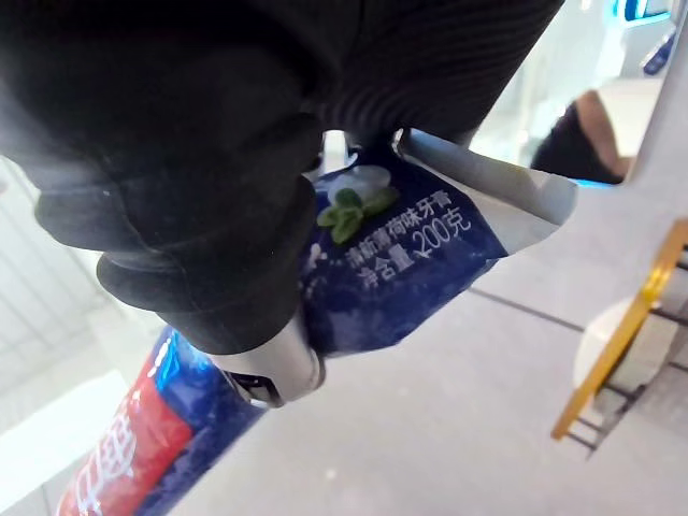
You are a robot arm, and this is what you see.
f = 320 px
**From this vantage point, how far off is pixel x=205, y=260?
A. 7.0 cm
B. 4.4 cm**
A. 7.0 cm

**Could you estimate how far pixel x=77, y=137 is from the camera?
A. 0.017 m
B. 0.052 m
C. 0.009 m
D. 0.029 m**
B. 0.052 m

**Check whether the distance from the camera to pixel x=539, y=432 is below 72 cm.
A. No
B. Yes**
B. Yes

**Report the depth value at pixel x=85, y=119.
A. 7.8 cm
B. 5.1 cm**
B. 5.1 cm

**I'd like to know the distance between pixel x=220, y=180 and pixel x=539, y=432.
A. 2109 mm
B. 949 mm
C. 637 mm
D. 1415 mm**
C. 637 mm

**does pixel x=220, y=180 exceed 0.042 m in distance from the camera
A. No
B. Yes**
B. Yes

